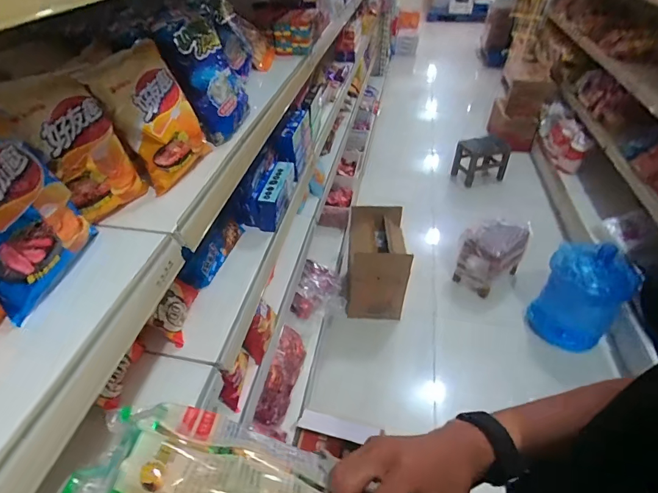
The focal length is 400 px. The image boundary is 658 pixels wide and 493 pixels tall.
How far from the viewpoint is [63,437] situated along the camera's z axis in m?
0.468

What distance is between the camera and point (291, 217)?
167.2 centimetres

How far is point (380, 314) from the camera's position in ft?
5.992

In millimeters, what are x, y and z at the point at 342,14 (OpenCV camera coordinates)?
(71, -1277, 2135)

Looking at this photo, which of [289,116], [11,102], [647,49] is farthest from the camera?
[647,49]

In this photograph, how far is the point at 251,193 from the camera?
3.420 feet

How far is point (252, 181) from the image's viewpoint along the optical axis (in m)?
1.049

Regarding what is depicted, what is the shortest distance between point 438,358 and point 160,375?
5.417ft

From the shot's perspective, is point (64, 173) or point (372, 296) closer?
point (64, 173)

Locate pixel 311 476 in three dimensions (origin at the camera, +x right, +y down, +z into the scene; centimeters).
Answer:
(-1.6, 20.8, 36.5)

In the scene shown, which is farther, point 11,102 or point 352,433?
point 352,433

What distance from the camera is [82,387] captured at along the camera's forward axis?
0.490 meters

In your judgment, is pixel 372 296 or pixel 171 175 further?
pixel 372 296

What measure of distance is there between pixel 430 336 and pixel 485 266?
46.3cm

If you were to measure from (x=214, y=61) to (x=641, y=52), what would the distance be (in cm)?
230.6

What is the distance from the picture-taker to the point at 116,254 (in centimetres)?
67.0

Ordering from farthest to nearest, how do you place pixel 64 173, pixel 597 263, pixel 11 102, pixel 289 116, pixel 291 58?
pixel 597 263
pixel 289 116
pixel 291 58
pixel 64 173
pixel 11 102

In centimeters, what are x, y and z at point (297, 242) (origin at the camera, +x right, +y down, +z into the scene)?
(-14.0, -2.0, 174.0)

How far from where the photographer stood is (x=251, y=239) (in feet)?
3.578

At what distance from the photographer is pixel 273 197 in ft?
3.464

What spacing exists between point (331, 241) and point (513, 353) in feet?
3.561

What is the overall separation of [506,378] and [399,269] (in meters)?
0.952

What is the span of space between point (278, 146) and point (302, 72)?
27.3cm
